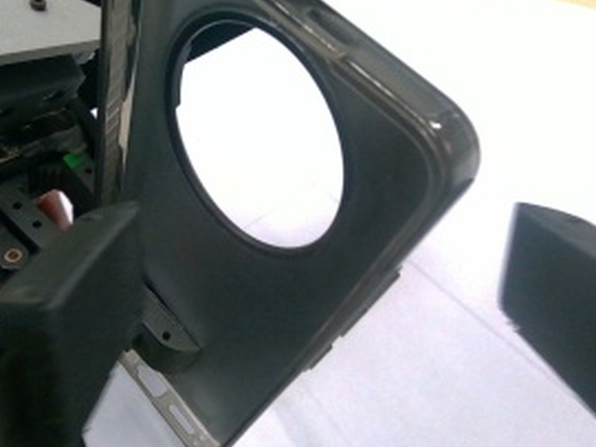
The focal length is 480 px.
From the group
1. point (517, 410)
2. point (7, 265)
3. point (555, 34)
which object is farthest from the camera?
point (555, 34)

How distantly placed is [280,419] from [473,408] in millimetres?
92

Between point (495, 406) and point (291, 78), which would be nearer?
point (495, 406)

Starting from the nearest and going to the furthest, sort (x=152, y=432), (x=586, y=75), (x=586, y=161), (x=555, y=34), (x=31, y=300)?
1. (x=31, y=300)
2. (x=152, y=432)
3. (x=586, y=161)
4. (x=586, y=75)
5. (x=555, y=34)

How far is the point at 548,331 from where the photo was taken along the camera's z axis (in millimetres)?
83

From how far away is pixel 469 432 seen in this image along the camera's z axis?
0.220m

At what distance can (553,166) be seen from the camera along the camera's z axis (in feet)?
1.023

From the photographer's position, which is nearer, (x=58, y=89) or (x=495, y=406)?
(x=58, y=89)

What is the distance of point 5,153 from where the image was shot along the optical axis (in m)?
0.179

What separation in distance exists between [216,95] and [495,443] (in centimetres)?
35.7

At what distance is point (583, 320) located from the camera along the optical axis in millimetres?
75

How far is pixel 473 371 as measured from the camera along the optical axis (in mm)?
237

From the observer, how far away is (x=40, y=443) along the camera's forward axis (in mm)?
69

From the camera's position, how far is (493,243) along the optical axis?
0.283m

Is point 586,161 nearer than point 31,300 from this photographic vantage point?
No

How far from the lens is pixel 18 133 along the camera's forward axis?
0.183 meters

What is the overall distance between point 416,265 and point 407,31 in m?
0.273

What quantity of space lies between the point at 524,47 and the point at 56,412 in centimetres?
44.0

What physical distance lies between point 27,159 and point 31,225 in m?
0.028

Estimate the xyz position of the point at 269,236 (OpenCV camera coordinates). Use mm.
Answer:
(-19, 9, 319)

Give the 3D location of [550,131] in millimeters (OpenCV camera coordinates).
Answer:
(174, -64, 334)

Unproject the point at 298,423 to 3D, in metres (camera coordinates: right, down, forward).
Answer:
(0.000, 0.097, 0.236)

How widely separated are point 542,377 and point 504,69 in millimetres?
259
